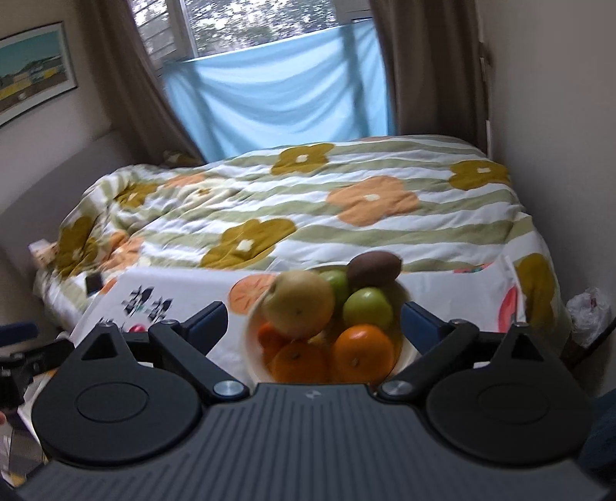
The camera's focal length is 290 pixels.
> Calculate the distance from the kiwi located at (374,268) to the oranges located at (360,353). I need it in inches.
4.2 in
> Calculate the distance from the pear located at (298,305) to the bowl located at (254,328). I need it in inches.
3.8 in
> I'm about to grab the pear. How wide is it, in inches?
2.7 in
